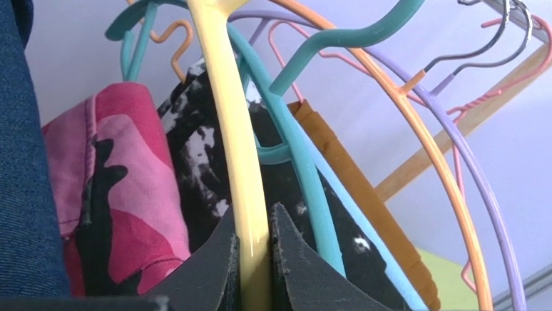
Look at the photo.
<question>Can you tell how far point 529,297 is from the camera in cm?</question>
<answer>106.1 cm</answer>
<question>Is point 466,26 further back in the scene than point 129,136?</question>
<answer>yes</answer>
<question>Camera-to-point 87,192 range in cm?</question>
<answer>25.3 cm</answer>
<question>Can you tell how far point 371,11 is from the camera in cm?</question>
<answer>58.3 cm</answer>
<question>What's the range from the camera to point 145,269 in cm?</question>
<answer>21.9 cm</answer>
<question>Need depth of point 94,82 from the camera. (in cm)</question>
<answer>61.0 cm</answer>
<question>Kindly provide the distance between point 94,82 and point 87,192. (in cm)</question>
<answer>40.0 cm</answer>
